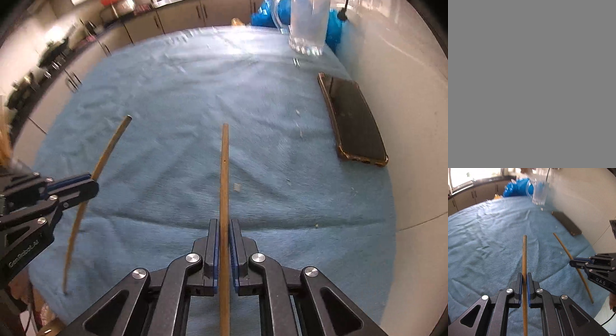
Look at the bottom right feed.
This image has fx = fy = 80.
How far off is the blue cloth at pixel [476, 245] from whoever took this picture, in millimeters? ~186 millimeters.
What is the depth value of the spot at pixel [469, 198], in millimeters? ~745 millimeters.
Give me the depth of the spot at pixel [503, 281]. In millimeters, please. ~153 millimeters.
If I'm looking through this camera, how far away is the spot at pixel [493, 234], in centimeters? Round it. ~22 centimeters.
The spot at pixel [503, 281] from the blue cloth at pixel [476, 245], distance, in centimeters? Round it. ~13 centimeters.
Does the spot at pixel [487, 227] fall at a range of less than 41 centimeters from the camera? Yes.
